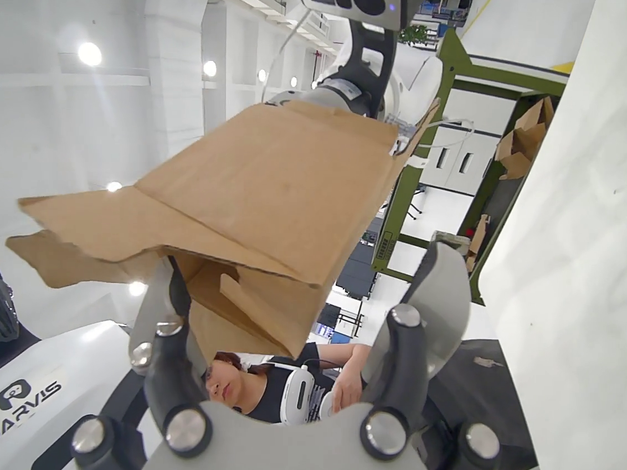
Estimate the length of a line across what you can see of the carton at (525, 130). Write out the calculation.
True size ≈ 23.7 cm
Edges: (503, 179), (539, 101)
Size in pixels = √((539 - 503)² + (179 - 101)²) = 86 px
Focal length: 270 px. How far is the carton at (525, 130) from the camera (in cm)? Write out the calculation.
Depth = focal length · true size / size in pixels = 270 · 23.7 / 86 = 74.4 cm
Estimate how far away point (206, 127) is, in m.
4.117
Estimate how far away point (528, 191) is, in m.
0.381
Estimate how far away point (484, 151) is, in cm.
124.3
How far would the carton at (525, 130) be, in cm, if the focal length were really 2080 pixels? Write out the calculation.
Depth = focal length · true size / size in pixels = 2080 · 23.7 / 86 = 573.2 cm
